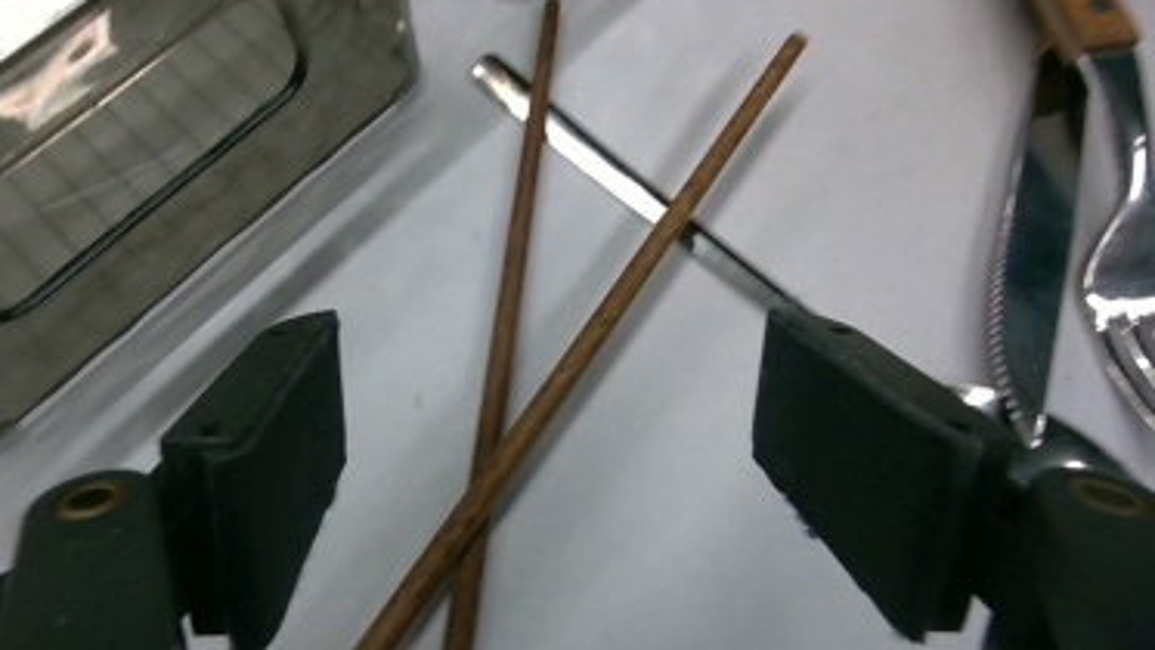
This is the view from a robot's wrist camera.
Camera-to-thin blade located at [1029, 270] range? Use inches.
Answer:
Roughly 6.3 inches.
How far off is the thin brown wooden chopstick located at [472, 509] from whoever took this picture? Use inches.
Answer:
Roughly 5.7 inches.
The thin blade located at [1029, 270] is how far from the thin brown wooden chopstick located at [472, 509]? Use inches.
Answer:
Roughly 5.7 inches.
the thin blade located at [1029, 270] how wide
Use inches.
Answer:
Roughly 0.6 inches.
